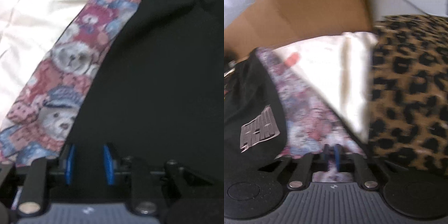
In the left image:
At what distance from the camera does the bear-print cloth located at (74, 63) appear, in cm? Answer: I'd estimate 17.7 centimeters.
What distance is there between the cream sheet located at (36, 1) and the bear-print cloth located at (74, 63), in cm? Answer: Somewhere around 10.7 centimeters.
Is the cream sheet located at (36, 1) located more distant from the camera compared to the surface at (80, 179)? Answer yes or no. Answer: yes
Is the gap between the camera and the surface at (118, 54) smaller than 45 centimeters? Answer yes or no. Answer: yes
